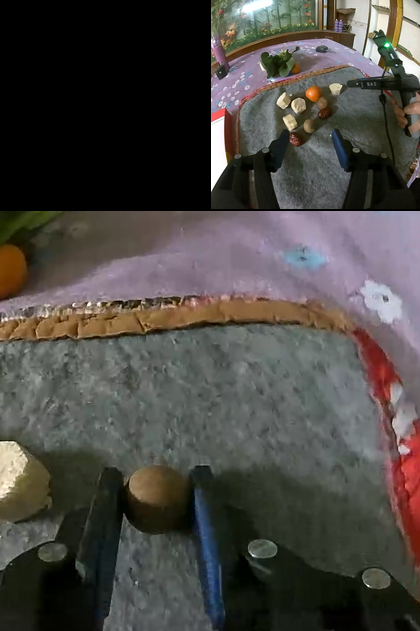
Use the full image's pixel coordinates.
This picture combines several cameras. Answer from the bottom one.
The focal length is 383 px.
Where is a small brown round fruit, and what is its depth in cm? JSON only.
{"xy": [157, 507], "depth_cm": 10.5}
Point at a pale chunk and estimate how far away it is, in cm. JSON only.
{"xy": [7, 490], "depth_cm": 11.8}
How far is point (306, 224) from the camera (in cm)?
21.4
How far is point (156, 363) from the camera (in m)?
0.159
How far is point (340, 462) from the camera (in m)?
0.116
